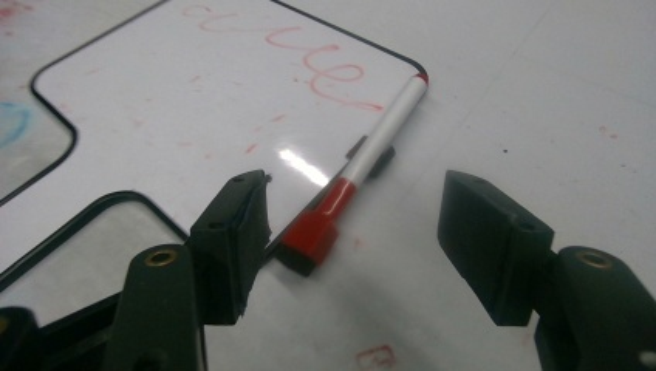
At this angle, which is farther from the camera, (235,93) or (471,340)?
(235,93)

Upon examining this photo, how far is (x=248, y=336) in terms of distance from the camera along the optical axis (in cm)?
13.1

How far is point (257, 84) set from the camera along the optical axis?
0.199m

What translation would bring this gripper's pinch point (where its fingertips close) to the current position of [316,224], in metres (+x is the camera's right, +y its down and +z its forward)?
(-0.013, 0.010, 0.026)

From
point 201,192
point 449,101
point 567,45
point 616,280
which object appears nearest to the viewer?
point 616,280

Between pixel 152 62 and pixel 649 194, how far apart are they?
281 millimetres

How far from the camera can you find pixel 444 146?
6.85 inches

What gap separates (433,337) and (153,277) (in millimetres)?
105

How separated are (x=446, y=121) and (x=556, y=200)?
65 millimetres

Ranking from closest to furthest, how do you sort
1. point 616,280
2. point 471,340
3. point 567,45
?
point 616,280 → point 471,340 → point 567,45

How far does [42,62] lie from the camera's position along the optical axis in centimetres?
22.6

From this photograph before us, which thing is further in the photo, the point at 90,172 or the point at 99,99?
the point at 99,99

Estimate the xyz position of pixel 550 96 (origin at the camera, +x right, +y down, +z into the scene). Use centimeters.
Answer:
(12.6, -5.0, 18.9)

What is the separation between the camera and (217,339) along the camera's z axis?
0.130 m

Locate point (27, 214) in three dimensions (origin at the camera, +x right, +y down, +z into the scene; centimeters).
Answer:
(-14.3, 1.4, 16.0)

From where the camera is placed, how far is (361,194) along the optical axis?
0.161m

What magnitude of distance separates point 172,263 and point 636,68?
0.263 metres

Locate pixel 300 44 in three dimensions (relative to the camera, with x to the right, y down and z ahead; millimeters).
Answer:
(-17, -91, 217)

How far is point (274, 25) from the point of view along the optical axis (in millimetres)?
229

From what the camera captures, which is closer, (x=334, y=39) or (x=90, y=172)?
(x=90, y=172)

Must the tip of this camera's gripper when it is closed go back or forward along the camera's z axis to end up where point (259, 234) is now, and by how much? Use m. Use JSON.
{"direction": "back", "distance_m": 0.022}

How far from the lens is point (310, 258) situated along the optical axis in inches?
5.22

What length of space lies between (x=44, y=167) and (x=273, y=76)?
13.4 cm

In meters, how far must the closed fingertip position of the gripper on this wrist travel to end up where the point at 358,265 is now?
0.042

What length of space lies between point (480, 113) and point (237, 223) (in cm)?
15.9

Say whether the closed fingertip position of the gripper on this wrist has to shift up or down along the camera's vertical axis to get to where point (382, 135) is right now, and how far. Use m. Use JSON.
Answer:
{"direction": "up", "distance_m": 0.032}

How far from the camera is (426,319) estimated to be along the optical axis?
131 mm
